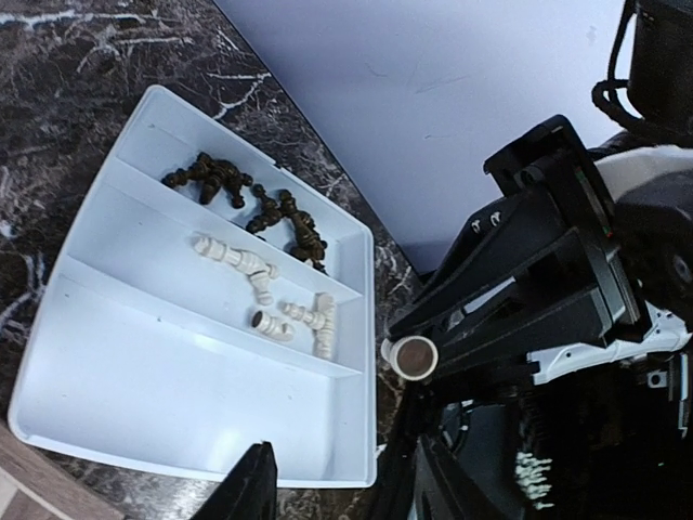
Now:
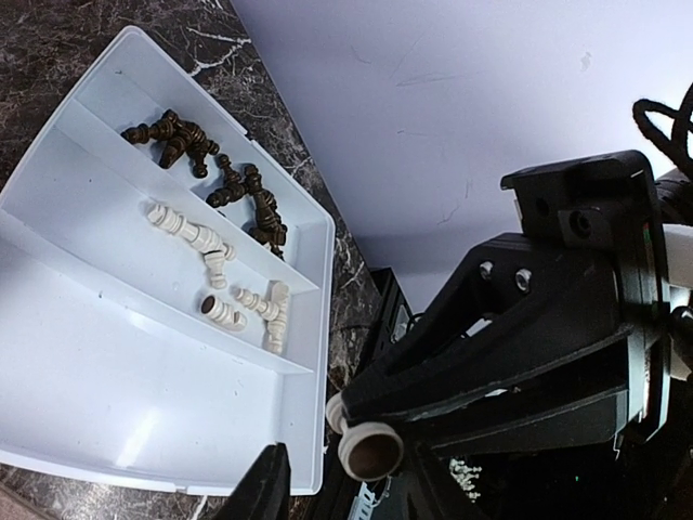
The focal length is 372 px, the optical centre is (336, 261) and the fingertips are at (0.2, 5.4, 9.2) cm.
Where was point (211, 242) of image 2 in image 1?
[254, 264]
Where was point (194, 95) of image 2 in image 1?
[223, 137]
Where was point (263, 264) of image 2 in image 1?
[306, 279]
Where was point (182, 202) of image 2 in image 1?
[223, 232]
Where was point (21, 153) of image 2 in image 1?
[76, 207]
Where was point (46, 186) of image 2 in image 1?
[102, 232]
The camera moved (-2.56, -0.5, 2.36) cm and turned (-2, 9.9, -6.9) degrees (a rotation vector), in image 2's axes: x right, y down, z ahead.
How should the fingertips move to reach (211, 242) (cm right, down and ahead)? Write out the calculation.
Match in image 1: (254, 264)
Lens distortion: too large to triangulate
Depth ≈ 26.3 cm
Right of the camera ≈ -9.2 cm
Down from the camera ≈ -1.4 cm
From the fingertips = (right, down, depth) - fingertips = (-9.2, -1.4, 26.3) - (0.2, 5.4, 9.2) = (-9.4, -6.8, 17.1) cm
Would the fingertips close on that exact spot? no
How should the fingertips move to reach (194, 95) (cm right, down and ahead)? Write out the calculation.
Match in image 1: (223, 137)
Lens distortion: too large to triangulate
Depth ≈ 25.2 cm
Right of the camera ≈ -10.9 cm
Down from the camera ≈ -12.7 cm
From the fingertips = (right, down, depth) - fingertips = (-10.9, -12.7, 25.2) - (0.2, 5.4, 9.2) = (-11.1, -18.1, 16.0) cm
Would the fingertips close on that exact spot? no
